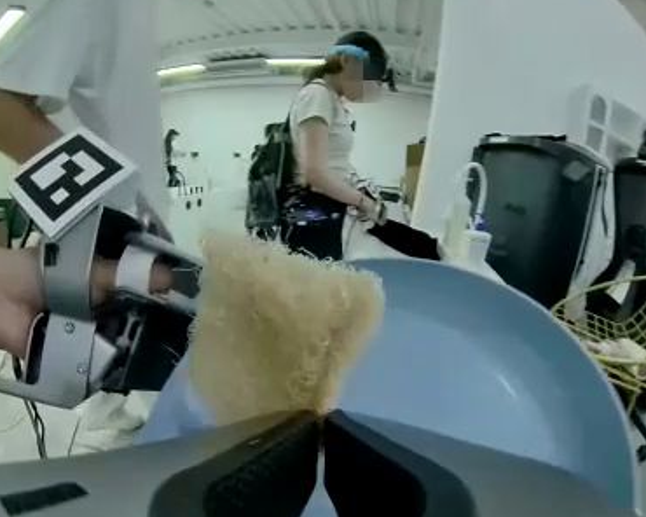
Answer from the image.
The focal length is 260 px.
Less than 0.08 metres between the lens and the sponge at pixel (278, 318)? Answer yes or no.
no
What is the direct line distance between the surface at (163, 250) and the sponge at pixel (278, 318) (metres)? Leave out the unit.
0.089
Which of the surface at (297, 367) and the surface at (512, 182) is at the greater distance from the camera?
surface at (512, 182)
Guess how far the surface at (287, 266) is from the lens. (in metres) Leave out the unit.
0.103
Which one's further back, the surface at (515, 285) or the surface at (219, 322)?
surface at (515, 285)
